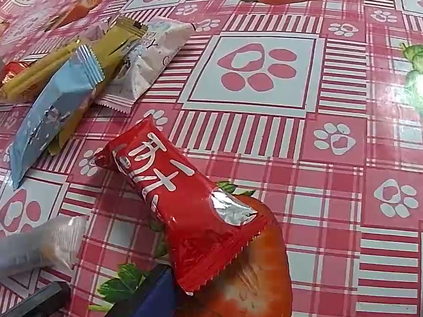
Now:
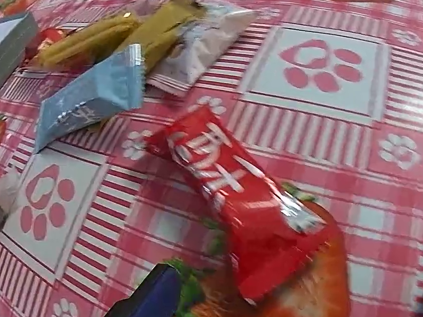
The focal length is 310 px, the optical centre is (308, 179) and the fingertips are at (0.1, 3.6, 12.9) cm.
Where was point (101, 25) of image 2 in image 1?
[55, 54]
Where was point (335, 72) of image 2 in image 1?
[270, 71]
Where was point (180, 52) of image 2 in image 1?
[125, 71]
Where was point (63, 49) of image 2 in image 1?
[23, 81]
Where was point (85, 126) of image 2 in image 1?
[44, 149]
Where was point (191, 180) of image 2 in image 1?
[135, 187]
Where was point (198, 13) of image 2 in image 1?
[140, 33]
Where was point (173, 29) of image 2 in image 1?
[117, 51]
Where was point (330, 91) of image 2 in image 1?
[265, 90]
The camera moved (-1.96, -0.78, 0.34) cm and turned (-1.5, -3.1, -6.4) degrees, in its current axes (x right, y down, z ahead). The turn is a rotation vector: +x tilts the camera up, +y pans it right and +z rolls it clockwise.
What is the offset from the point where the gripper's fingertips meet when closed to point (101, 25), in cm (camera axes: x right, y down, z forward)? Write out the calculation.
Match in image 1: (55, 54)
Lens distortion: too large to triangulate
Depth ≈ 14.5 cm
Right of the camera ≈ -13.0 cm
Down from the camera ≈ -9.6 cm
From the fingertips = (right, down, depth) - fingertips = (-13.0, -9.6, 14.5) - (0.1, 3.6, 12.9) = (-13.1, -13.2, 1.6) cm
Between the fingers? no
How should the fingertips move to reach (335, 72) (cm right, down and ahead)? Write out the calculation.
Match in image 1: (270, 71)
Lens distortion: small
Corrected for the turn = (270, 71) rotated by (1.5, 3.1, 6.4) degrees = (299, 60)
Parallax in x = 299 - 335 = -36 px
Pixels from centre = 299 - 308 = -9 px
Depth = (focal length × move right - pixels from centre × move ahead) / parallax = (310 × (-1.96) - (-9) × 0.34) / (-36) = (-607.6 - (-3.06)) / (-36) = -604.54 / (-36) = 16.8 cm
Right of the camera ≈ 1.5 cm
Down from the camera ≈ -6.1 cm
From the fingertips = (right, down, depth) - fingertips = (1.5, -6.1, 16.8) - (0.1, 3.6, 12.9) = (1.4, -9.7, 3.9) cm
Between the fingers? no
